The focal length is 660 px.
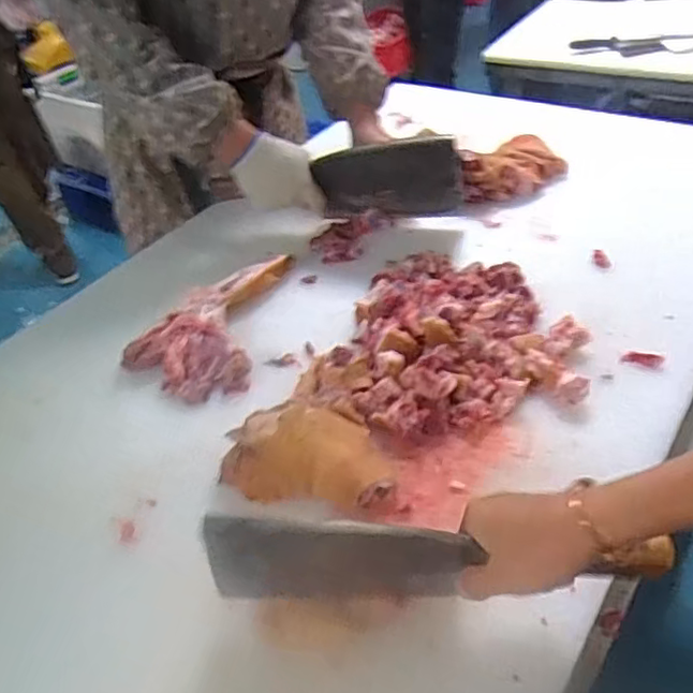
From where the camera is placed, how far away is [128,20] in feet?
2.63

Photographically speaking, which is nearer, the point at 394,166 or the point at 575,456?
the point at 575,456

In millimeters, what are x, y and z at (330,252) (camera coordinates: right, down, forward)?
(-22, -133, 929)

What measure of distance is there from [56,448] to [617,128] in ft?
3.46

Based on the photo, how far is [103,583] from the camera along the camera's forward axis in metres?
0.58

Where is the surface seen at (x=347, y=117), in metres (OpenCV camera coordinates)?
(0.001, -0.366, 1.048)

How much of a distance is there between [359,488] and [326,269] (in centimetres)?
37.8

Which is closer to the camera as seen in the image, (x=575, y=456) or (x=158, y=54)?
(x=575, y=456)

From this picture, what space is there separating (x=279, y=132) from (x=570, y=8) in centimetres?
116.5

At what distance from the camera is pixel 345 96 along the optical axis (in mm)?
1015

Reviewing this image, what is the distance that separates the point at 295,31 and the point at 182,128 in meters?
0.27

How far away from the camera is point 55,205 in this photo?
2433mm

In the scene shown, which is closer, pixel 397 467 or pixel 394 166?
pixel 397 467

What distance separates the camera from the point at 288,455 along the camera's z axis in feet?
2.08

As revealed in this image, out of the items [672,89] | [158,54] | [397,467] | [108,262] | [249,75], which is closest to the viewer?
[397,467]

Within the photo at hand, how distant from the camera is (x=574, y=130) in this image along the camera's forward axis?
120.5cm

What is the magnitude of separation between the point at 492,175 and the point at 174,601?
0.74 meters

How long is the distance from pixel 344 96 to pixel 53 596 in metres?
0.79

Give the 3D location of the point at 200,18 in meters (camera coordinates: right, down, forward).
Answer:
(-0.196, -0.438, 0.878)

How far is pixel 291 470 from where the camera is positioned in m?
0.63

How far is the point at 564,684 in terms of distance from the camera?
0.49 m

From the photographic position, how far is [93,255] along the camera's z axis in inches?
91.13

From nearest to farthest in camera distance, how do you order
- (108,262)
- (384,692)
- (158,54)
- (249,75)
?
(384,692) < (158,54) < (249,75) < (108,262)
